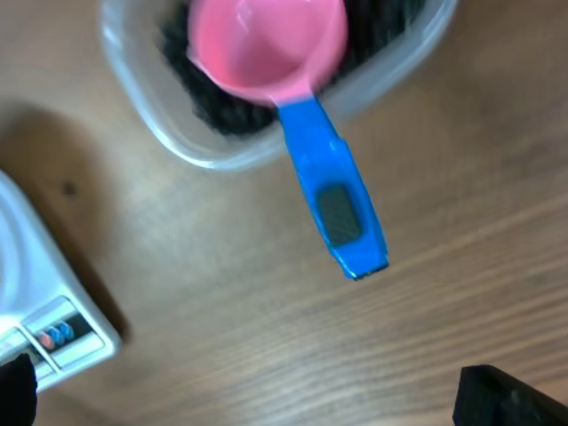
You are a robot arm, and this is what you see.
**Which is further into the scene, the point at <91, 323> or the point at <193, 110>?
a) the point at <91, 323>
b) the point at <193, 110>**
a)

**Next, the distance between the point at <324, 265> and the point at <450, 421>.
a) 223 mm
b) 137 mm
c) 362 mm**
b)

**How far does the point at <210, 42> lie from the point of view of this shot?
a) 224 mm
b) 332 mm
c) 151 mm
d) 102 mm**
a)

